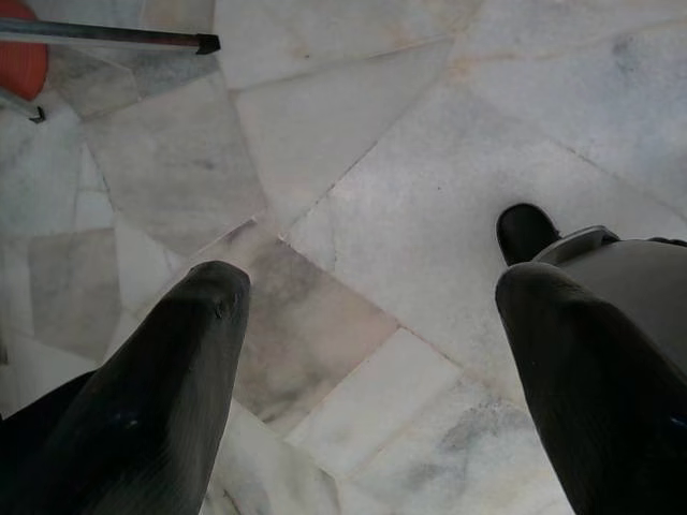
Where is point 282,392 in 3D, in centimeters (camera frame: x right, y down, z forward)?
(-11.5, 22.8, 74.0)

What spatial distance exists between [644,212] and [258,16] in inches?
23.48

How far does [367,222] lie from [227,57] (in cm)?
33.8

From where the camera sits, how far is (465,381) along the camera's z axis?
635 mm

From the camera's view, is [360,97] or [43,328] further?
[43,328]

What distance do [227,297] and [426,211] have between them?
0.552m

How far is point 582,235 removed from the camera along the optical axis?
0.295 metres

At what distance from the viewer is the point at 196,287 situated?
0.082 metres

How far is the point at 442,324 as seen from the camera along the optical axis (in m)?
0.631

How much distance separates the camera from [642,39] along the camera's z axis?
0.512 meters

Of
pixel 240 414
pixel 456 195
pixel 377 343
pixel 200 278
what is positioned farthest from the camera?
pixel 240 414

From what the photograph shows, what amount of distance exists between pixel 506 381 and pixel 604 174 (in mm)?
307

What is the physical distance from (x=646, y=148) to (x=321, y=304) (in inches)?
19.05

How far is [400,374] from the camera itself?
0.664 meters

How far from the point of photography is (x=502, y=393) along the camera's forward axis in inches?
24.47

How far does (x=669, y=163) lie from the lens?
52.4cm

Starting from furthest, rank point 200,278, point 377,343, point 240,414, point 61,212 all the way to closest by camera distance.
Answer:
point 61,212, point 240,414, point 377,343, point 200,278

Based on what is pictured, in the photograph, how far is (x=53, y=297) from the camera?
3.011 ft

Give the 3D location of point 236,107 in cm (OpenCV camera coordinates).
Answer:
(-17.8, -23.6, 67.5)

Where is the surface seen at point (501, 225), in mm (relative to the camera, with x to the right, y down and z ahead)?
(203, -44, 580)

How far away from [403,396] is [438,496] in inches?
6.83

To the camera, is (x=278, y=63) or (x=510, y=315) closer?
(x=510, y=315)

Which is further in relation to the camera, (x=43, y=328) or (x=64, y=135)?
(x=43, y=328)
